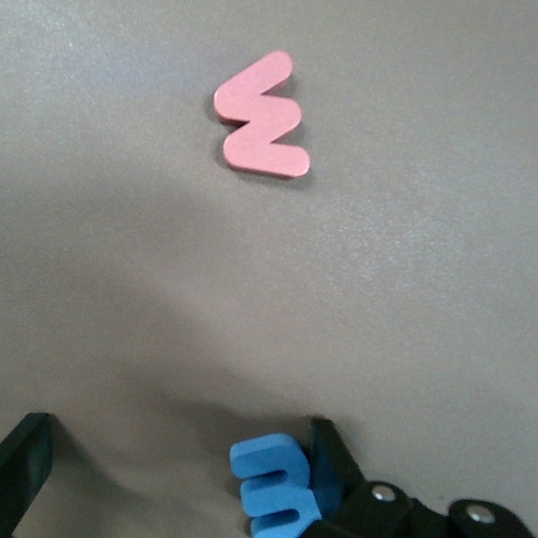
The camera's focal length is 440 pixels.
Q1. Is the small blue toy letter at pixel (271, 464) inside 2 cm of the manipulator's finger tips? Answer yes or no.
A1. No.

